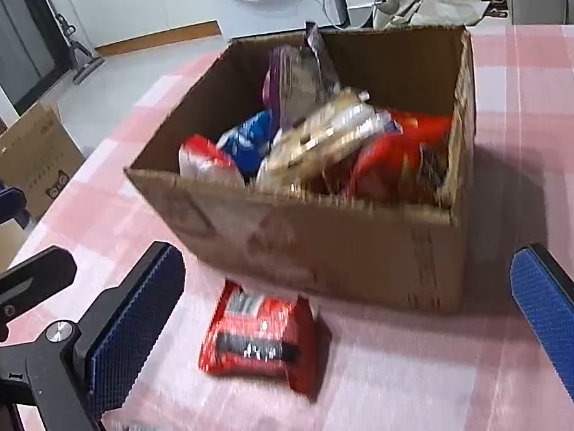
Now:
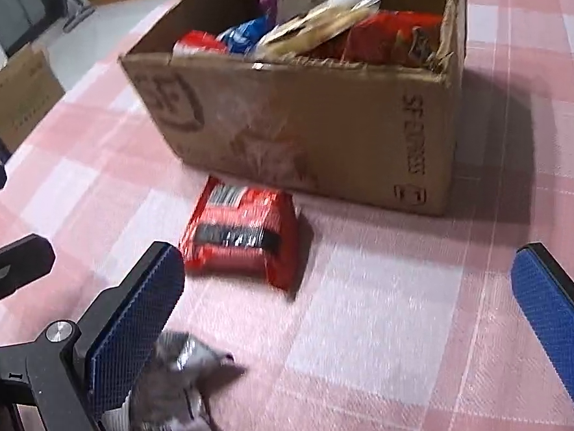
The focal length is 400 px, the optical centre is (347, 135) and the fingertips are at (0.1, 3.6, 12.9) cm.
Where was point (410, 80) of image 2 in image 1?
[417, 219]
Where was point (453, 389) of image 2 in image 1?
out of view
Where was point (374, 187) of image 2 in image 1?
[389, 294]
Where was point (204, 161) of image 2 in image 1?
[219, 261]
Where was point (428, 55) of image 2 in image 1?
[436, 184]
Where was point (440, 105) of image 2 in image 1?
[449, 238]
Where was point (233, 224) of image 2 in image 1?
[252, 335]
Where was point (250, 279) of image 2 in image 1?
[273, 381]
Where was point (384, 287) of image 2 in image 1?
[401, 387]
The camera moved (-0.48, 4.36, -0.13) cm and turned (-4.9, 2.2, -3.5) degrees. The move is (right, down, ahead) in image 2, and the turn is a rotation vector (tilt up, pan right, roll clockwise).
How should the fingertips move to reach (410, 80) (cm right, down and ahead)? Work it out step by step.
Match in image 1: (417, 219)
Lens distortion: small
With the camera's turn undone = (417, 219) rotated by (4.9, -2.2, 3.5) degrees = (396, 187)
Shift in y = 187 - 80 = 107 px
Pixels from centre = 187 - 135 = 52 px
Depth = (focal length * move down - pixels from centre * move ahead) / shift = (400 * 4.36 - 52 * (-0.13)) / 107 = (1744 - (-6.76)) / 107 = 1750.76 / 107 = 16.4 cm
Right of the camera = (x - centre x) * depth / focal length = (410 - 347) * 16.4 / 400 = 2.6 cm
Down from the camera = (y - centre y) * depth / focal length = (80 - 135) * 16.4 / 400 = -2.3 cm
From the fingertips = (right, down, depth) - fingertips = (2.6, -2.3, 16.4) - (0.1, 3.6, 12.9) = (2.5, -5.9, 3.5) cm
Between the fingers? no
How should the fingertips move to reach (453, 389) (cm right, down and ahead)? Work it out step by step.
Match in image 1: out of view, so can't triangulate
Depth by eye ≈ 15.4 cm
Right of the camera ≈ 4.9 cm
Down from the camera ≈ 11.8 cm
From the fingertips = (right, down, depth) - fingertips = (4.9, 11.8, 15.4) - (0.1, 3.6, 12.9) = (4.8, 8.2, 2.5) cm
Between the fingers? no
